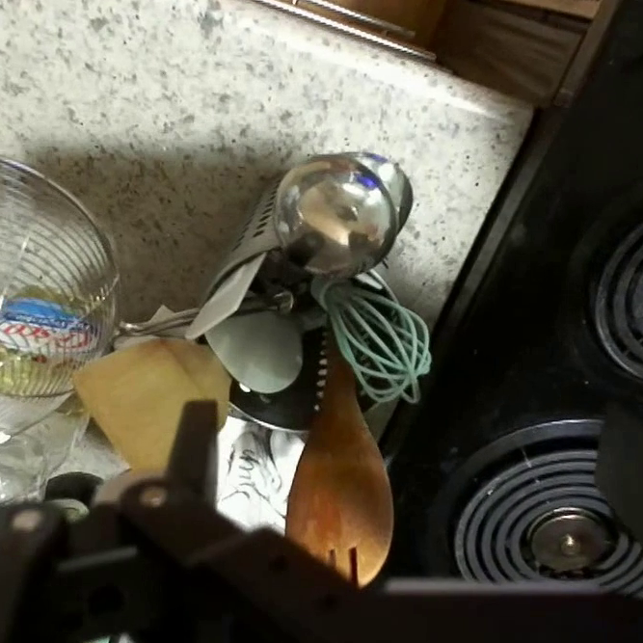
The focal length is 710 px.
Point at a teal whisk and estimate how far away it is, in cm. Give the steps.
Pixel: (380, 332)
Edges: (343, 355), (420, 317)
Size in the image = √((420 - 343)² + (355 - 317)²) = 86 px
Physical size ≈ 4.6 cm
Depth = focal length · physical size / size in the image = 710 · 4.6 / 86 = 38.0 cm
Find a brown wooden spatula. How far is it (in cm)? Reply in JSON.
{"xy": [340, 471], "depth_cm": 38.0}
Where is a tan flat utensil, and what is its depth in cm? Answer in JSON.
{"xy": [153, 395], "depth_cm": 32.9}
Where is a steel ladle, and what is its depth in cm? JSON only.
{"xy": [340, 211], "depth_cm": 31.9}
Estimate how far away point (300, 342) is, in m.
0.457
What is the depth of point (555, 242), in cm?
48.9
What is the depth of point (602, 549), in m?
0.591
